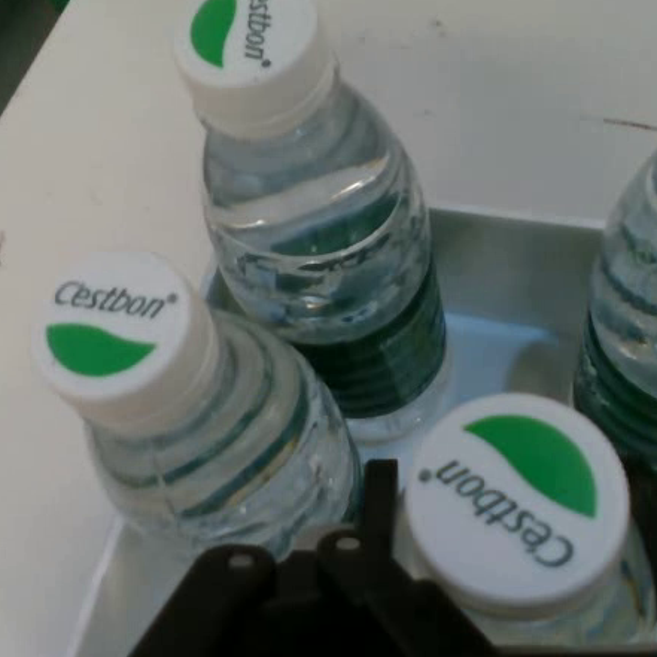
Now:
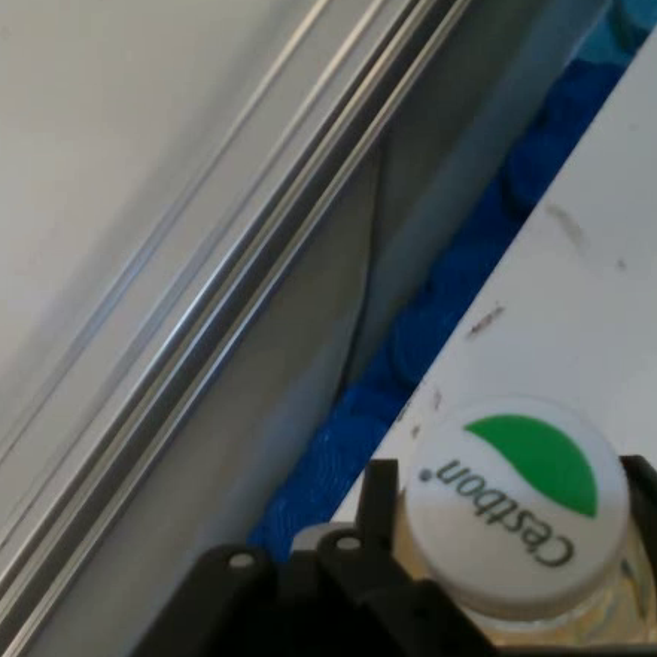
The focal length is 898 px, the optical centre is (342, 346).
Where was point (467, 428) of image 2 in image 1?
moved
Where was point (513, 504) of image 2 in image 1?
moved
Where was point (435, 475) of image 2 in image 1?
moved
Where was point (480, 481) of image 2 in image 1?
moved
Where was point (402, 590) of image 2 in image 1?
on the gripper
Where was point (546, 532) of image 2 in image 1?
moved
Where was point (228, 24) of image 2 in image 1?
out of view
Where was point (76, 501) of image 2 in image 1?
out of view
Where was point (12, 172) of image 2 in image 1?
out of view
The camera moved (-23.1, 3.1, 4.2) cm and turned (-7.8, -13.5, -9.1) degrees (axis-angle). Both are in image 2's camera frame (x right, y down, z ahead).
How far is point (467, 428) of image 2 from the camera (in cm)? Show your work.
In image 1: it moved, so can't triangulate
Depth ≈ 16.1 cm
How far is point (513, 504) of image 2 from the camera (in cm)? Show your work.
In image 1: it moved, so can't triangulate
Depth ≈ 14.9 cm
